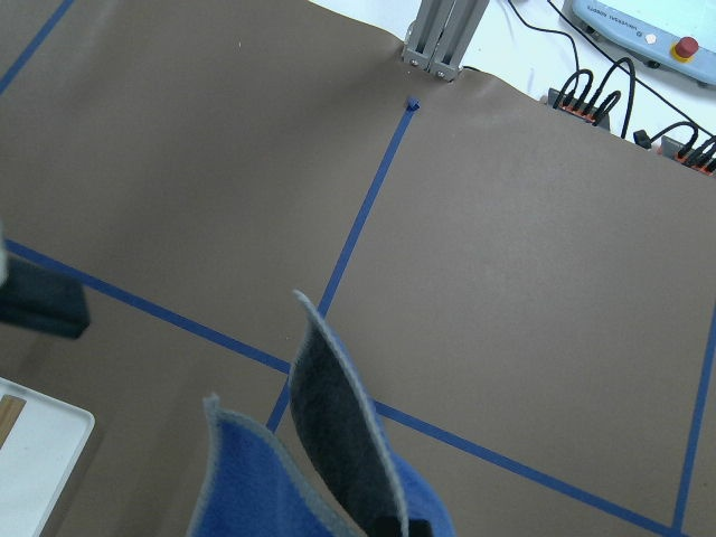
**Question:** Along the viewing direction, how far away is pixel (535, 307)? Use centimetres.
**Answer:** 53.9 cm

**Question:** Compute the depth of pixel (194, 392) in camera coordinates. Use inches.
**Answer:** 18.6 in

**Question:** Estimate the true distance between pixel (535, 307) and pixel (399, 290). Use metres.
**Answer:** 0.144 m

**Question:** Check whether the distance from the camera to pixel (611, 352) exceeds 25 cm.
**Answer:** Yep

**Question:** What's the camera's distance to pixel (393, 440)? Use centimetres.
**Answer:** 48.3 cm

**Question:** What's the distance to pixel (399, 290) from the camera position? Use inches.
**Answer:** 20.7 in

